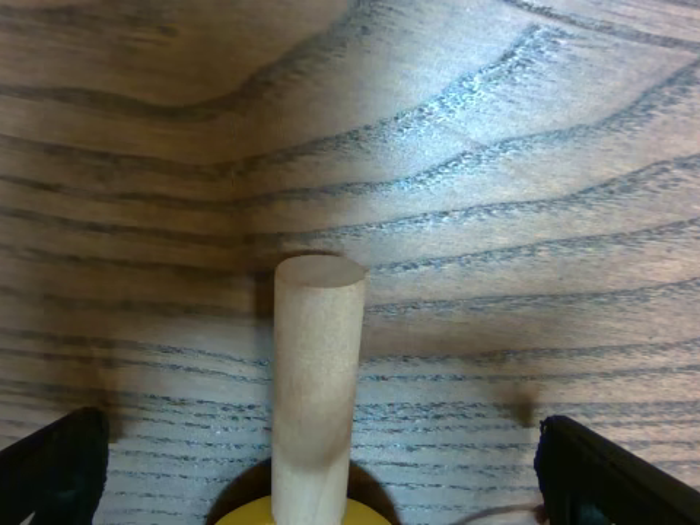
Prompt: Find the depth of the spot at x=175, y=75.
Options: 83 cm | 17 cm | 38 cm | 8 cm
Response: 8 cm

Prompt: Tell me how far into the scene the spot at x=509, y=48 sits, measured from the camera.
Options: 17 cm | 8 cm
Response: 8 cm

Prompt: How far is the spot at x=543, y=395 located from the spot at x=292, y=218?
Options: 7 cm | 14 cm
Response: 7 cm

